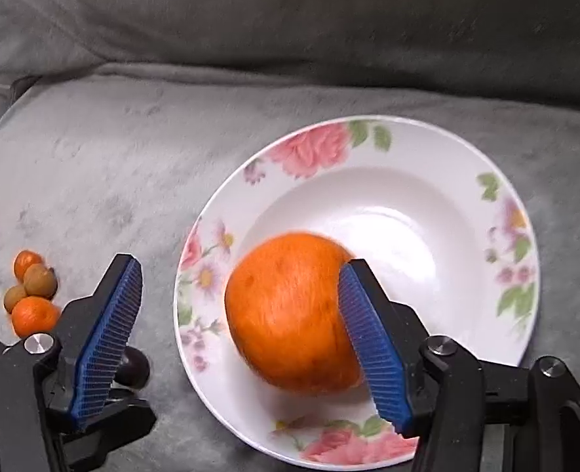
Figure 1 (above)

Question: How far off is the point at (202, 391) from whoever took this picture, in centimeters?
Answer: 18.0

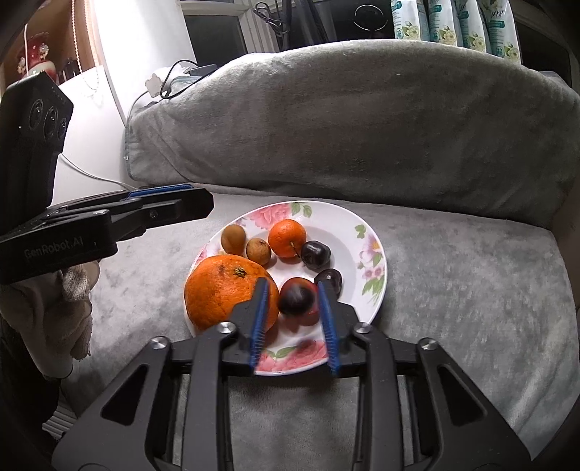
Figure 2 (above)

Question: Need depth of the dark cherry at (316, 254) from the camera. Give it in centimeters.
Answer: 19.3

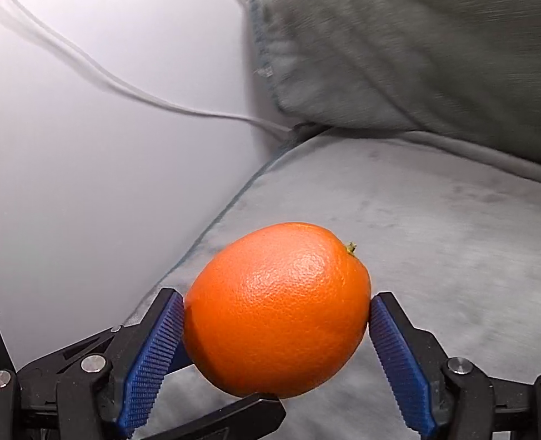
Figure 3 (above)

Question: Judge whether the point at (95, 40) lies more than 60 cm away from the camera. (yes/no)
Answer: no

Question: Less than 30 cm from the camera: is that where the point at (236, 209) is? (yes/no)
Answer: no

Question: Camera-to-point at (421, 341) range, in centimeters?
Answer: 8.2

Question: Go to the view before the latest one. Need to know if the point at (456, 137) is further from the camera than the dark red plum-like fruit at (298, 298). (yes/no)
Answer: yes

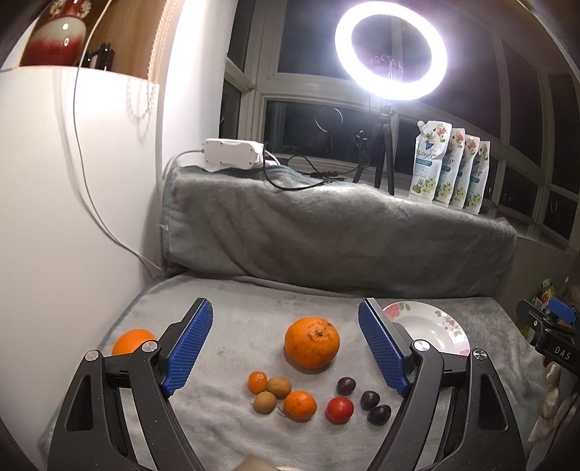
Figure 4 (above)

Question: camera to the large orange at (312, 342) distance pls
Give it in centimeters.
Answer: 24.9

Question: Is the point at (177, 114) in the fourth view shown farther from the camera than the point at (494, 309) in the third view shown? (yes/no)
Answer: yes

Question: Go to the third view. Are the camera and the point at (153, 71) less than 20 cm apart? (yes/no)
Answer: no

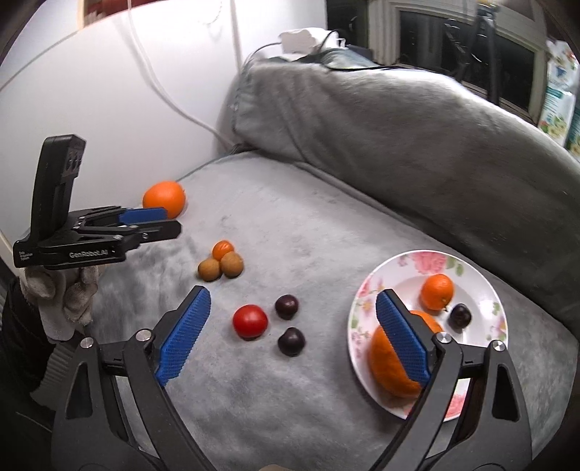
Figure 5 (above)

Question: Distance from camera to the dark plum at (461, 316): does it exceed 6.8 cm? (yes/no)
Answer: yes

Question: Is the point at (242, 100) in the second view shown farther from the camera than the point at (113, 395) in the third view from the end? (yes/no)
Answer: yes

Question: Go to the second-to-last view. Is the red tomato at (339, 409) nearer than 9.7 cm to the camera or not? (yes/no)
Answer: no

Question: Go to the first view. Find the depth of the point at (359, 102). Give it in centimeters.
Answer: 26.0

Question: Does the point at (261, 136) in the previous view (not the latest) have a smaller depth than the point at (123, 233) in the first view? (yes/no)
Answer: no

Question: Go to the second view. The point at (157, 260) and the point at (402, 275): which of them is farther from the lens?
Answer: point at (157, 260)

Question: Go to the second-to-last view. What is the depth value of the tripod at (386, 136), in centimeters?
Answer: 41.2

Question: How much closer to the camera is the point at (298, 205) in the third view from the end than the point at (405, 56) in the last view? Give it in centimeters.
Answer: 32.7

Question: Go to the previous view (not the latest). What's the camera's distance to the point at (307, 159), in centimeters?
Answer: 108.7

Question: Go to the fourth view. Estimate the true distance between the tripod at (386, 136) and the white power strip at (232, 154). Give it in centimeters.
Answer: 32.6

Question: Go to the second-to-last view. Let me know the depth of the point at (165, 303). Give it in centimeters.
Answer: 34.0

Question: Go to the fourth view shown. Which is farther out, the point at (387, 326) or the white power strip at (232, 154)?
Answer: white power strip at (232, 154)

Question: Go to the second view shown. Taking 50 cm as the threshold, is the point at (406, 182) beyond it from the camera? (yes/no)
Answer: no

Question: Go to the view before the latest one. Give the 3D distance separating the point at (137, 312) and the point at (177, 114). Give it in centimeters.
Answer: 39.9

